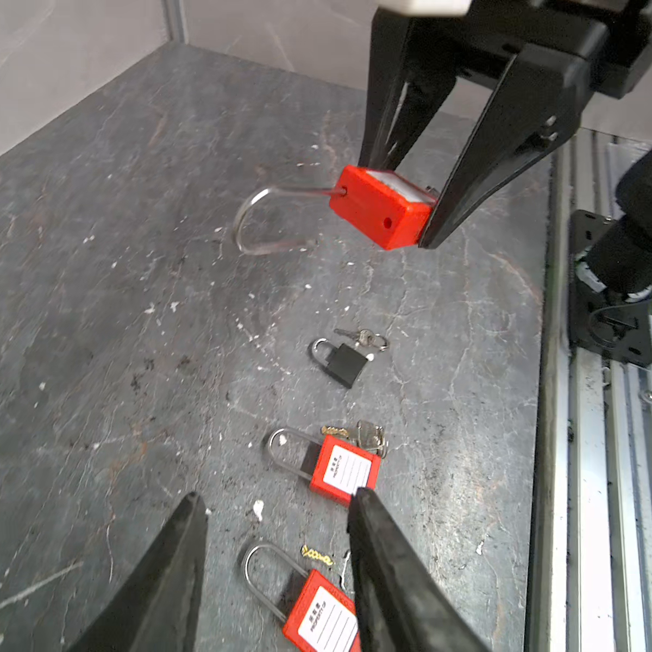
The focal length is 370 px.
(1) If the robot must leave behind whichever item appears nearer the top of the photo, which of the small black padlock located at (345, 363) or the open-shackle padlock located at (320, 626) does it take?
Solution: the open-shackle padlock
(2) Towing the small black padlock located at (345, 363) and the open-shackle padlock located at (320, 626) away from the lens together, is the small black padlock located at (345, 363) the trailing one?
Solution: no
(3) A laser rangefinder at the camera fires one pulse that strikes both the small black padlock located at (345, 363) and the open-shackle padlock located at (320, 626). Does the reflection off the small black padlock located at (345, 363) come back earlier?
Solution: no
